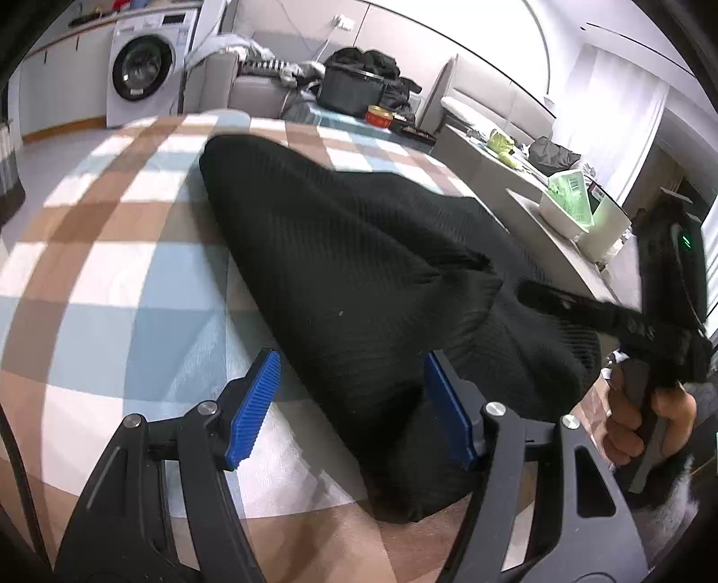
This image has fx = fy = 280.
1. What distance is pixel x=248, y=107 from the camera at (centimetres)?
140.7 centimetres
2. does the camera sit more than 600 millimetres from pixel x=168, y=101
Yes
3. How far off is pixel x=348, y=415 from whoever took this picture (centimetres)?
13.8 centimetres
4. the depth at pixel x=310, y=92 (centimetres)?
134.0 centimetres
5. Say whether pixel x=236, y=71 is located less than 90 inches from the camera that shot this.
Yes
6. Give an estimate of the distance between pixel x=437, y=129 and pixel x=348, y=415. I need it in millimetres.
3130 millimetres
